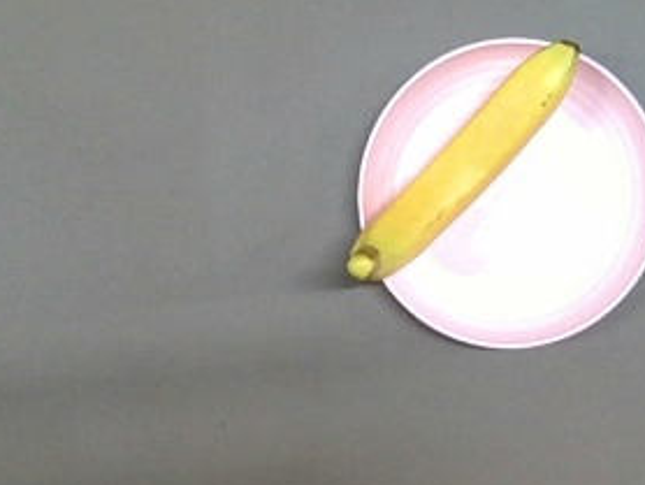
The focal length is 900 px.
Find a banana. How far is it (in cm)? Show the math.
Location: (513, 112)
Edge pixels: (359, 279), (576, 47)
Apparent size = sqrt((576 - 359)^2 + (279 - 47)^2) = 318 px
Real size: about 18.9 cm
Depth = focal length * real size / apparent size = 900 * 18.9 / 318 = 53.5 cm
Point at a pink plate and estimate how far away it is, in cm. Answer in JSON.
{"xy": [555, 240], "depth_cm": 59.7}
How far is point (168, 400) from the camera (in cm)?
62.5
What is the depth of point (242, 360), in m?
0.620
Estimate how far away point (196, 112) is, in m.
0.596
